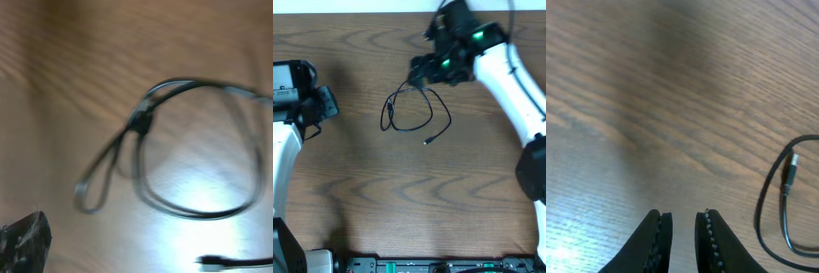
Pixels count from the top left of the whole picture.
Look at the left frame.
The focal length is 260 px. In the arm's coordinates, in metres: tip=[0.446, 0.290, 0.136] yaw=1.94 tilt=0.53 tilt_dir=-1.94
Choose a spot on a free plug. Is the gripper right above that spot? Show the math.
Free plug: at (208, 262)
Spot straight below the gripper: (236, 168)
Gap right in the image ≈ -0.025 m
Gap up in the image ≈ -0.094 m
Image right, in the arm's axes = (cos(yaw), sin(yaw)) = (cos(1.94), sin(1.94)) = (-0.361, 0.933)
Image up, in the arm's axes = (-sin(yaw), cos(yaw)) = (-0.933, -0.361)
Move = gap right * image right + gap up * image up = -0.025 * (-0.361, 0.933) + (-0.094) * (-0.933, -0.361) = (0.097, 0.011) m
New position = tip + move = (0.446, 0.290) + (0.097, 0.011) = (0.543, 0.301) m
Distance to move = sqrt(0.097^2 + 0.011^2) = 0.098 m
Lined up (within 0.02 m)? 0.098 >= 0.02, so no
